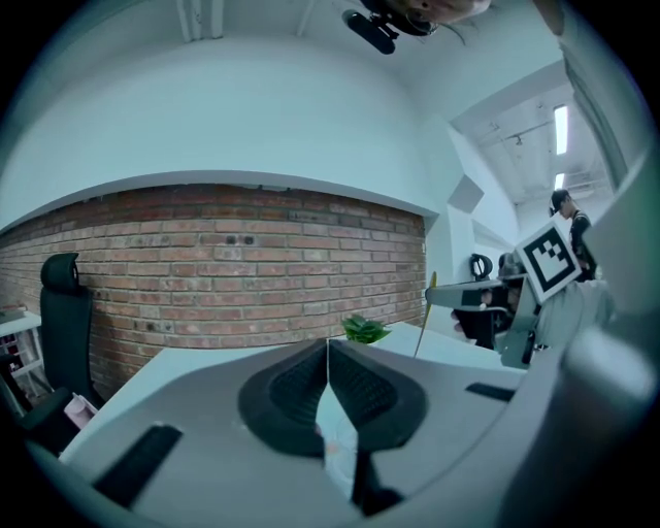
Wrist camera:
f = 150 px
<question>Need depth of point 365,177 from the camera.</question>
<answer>63.3 centimeters.</answer>
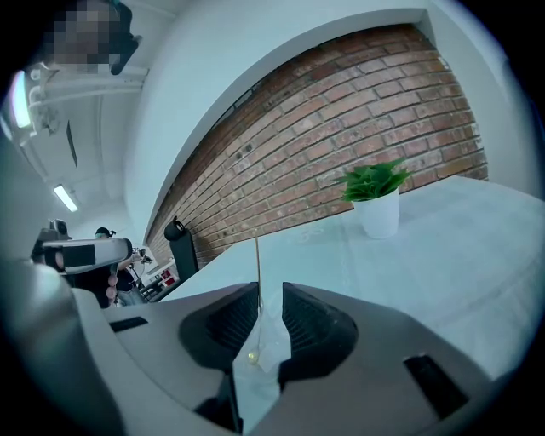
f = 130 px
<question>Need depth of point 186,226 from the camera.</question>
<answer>110.7 centimeters.</answer>
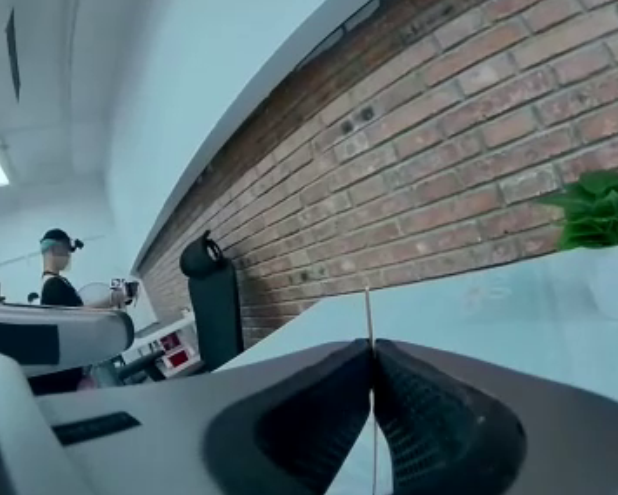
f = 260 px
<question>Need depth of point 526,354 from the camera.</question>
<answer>22.0 centimeters.</answer>
